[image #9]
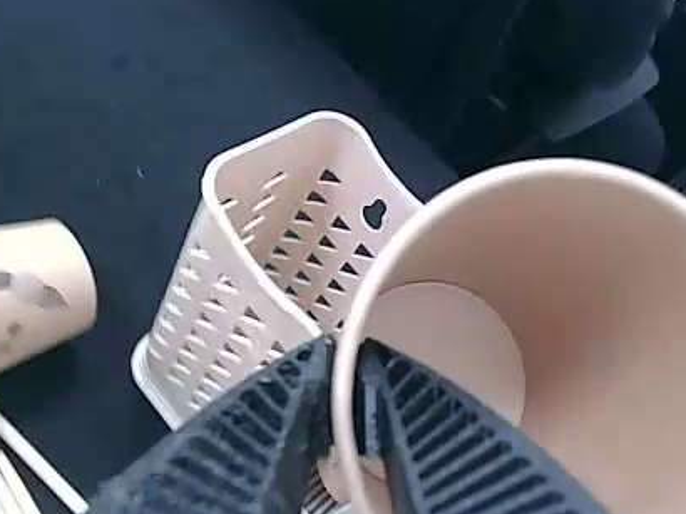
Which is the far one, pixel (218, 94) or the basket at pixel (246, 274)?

pixel (218, 94)

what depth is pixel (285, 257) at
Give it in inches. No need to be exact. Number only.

15

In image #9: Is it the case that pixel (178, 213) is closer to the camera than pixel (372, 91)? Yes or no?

Yes

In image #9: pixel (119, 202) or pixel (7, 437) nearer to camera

pixel (7, 437)

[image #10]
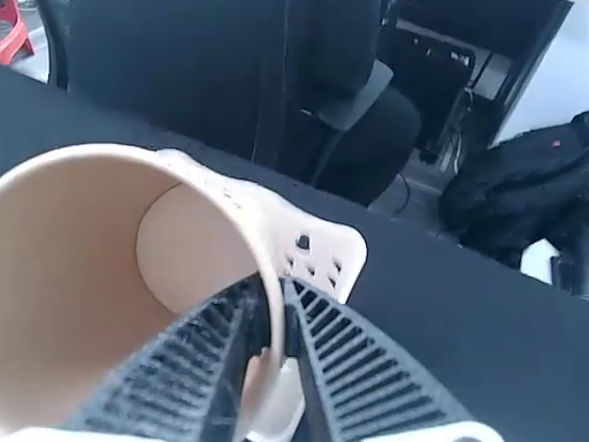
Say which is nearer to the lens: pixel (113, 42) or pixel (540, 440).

pixel (540, 440)

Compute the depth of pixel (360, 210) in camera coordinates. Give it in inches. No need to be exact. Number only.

21

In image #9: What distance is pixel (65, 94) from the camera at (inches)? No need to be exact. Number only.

17

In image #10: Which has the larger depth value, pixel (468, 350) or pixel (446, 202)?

pixel (446, 202)

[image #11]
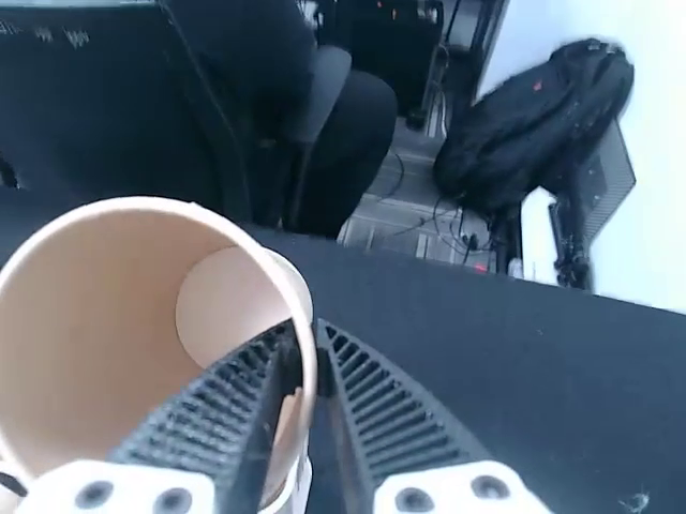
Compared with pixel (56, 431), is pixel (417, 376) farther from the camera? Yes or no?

Yes

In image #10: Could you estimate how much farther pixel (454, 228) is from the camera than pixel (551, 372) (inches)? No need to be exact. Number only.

43

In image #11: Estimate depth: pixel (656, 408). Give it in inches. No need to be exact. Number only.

15

